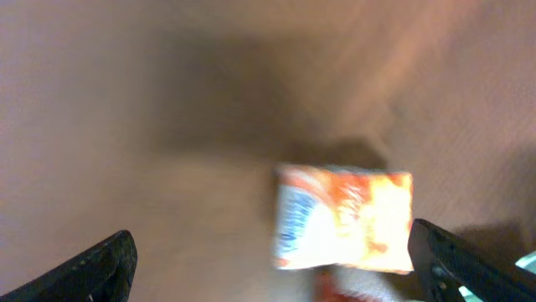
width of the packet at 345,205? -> Approx. 0.070 m
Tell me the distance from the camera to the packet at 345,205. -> Approx. 0.141 m
